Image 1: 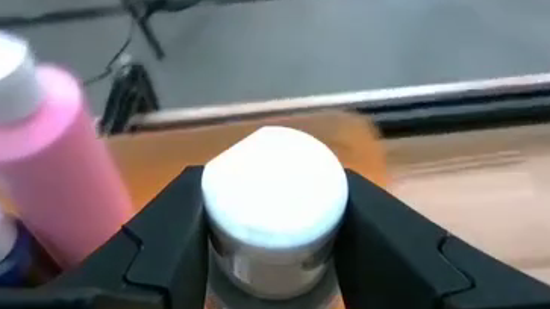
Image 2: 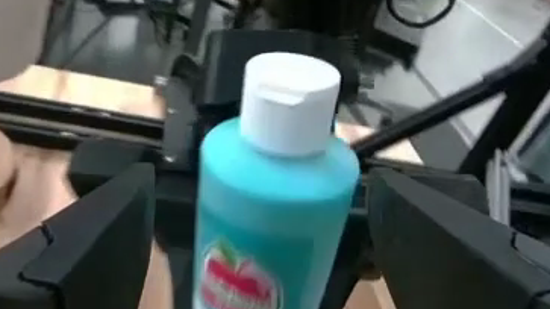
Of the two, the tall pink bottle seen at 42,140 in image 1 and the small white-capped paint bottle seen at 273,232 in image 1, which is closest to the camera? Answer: small white-capped paint bottle
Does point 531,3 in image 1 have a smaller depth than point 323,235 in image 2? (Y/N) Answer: N
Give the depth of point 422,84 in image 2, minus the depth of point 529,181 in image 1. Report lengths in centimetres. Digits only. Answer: 274.1
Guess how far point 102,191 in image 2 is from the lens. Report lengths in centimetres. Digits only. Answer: 8.9
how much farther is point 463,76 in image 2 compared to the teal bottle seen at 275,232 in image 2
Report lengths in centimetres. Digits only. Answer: 312.6
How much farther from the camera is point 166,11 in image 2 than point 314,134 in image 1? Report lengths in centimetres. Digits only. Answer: 236.7
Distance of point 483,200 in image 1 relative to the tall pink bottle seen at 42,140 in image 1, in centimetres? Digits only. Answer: 25.7
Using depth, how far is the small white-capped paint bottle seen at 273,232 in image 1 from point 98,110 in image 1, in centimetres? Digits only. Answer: 151.1
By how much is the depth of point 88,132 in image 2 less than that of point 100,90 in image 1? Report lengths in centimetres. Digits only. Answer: 94.3
